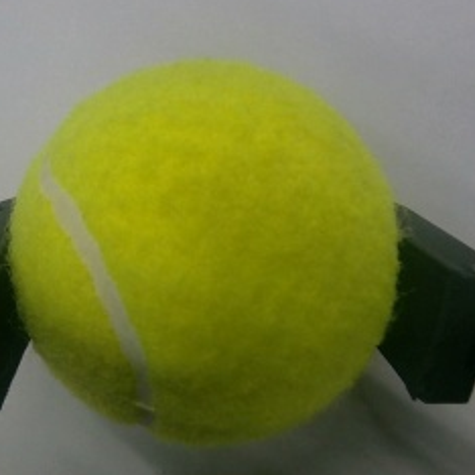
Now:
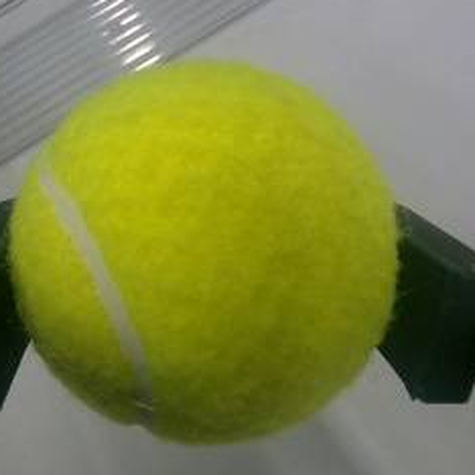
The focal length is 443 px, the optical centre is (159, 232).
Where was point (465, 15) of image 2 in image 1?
out of view
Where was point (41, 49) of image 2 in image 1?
out of view
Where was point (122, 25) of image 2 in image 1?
out of view
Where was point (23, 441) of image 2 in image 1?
out of view
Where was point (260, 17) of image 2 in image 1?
out of view
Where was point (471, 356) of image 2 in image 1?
on the gripper
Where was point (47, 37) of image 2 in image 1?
out of view
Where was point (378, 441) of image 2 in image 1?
out of view
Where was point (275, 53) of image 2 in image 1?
out of view
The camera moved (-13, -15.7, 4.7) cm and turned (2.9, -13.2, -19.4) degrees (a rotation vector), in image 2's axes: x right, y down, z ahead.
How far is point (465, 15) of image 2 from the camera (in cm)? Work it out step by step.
Same point in image 1: out of view, so can't triangulate
Depth ≈ 21.5 cm
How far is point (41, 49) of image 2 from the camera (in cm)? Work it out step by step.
Same point in image 1: out of view, so can't triangulate
Depth ≈ 28.0 cm
